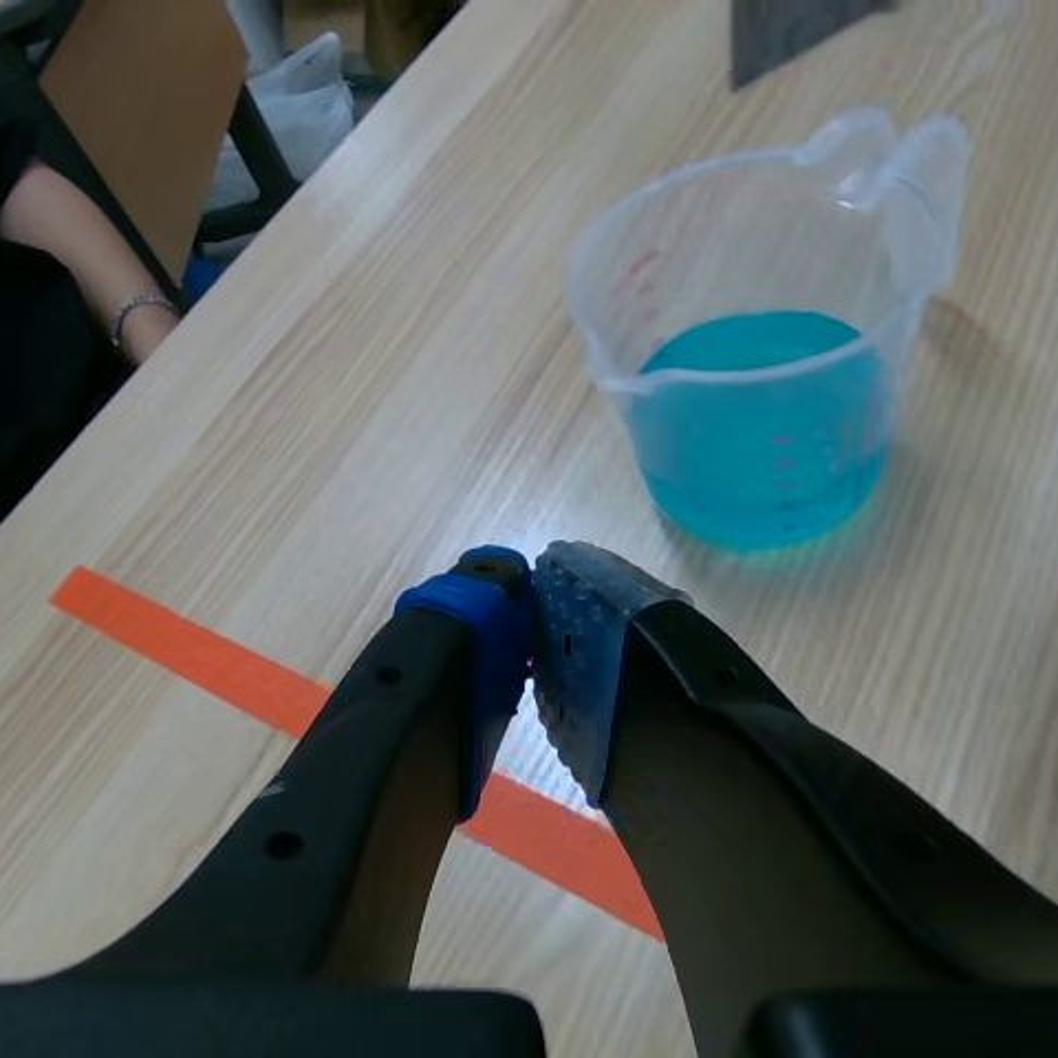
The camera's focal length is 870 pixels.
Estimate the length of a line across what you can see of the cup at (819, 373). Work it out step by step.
True span ~ 10.5 cm
Edge pixels: (745, 156), (863, 500)
Span in the image = sqrt((863 - 745)**2 + (500 - 156)**2) = 364 px
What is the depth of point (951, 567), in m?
0.25
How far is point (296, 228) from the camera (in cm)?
46.5
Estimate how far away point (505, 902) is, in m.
0.23
